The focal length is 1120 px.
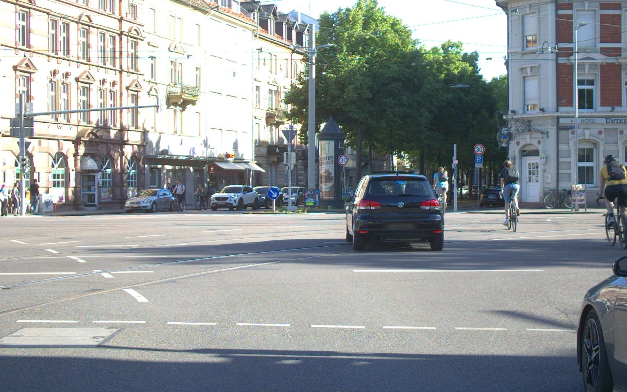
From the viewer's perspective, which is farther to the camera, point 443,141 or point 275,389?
point 443,141

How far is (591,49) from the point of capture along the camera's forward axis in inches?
2263

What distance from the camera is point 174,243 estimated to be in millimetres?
23707

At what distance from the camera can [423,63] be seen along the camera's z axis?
68.9m

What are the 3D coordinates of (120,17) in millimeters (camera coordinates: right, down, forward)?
(-12271, -11195, 72106)

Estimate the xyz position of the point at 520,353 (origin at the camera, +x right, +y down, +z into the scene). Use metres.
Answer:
(1.79, 1.37, 9.58)

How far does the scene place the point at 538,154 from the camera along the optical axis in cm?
5904

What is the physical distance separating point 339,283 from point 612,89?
45411 millimetres

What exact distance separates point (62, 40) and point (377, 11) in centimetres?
1940

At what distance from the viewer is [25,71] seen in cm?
6082

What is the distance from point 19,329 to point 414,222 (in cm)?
1087

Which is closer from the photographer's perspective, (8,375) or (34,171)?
(8,375)

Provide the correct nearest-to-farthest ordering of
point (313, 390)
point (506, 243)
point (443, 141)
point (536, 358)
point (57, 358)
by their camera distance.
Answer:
point (313, 390) → point (57, 358) → point (536, 358) → point (506, 243) → point (443, 141)

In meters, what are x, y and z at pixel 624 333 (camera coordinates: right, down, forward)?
(1.88, 0.84, 6.70)

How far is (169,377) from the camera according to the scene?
27.2 ft

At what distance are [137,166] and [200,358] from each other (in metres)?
66.1

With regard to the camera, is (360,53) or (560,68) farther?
(360,53)

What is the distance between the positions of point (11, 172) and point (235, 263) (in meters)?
43.6

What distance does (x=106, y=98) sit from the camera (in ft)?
231

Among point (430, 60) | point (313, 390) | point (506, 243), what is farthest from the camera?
point (430, 60)

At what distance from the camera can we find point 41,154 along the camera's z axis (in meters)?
62.7

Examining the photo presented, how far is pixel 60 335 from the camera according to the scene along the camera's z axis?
996 cm

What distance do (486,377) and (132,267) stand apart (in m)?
9.77
